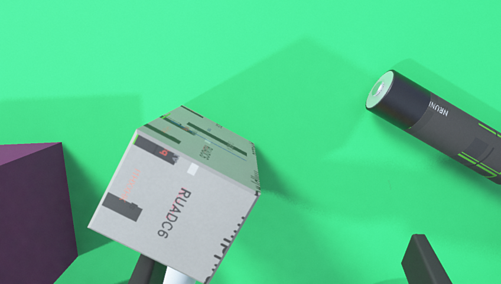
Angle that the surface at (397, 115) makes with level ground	40°
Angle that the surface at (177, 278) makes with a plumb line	64°
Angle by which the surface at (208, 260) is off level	0°
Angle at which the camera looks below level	79°
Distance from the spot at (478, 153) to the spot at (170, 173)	12cm
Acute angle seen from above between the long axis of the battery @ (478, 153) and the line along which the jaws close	28°
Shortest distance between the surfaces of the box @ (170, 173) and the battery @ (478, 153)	5cm
